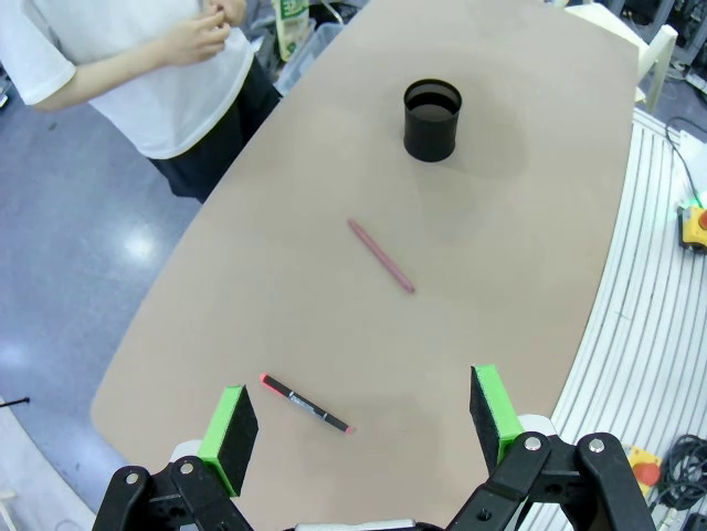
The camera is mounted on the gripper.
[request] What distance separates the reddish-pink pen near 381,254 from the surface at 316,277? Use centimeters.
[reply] Around 9.7 cm.
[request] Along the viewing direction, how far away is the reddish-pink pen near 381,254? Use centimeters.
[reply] Around 55.8 cm.
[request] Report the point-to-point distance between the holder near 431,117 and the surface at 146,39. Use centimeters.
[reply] Around 50.1 cm.
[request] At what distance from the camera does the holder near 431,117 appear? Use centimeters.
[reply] Around 56.2 cm.
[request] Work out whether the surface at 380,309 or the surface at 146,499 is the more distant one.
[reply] The surface at 380,309.
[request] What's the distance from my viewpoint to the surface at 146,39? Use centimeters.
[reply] Around 53.8 cm.
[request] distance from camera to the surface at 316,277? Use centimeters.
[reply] Around 56.3 cm.
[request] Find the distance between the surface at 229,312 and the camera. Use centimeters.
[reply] Around 56.1 cm.
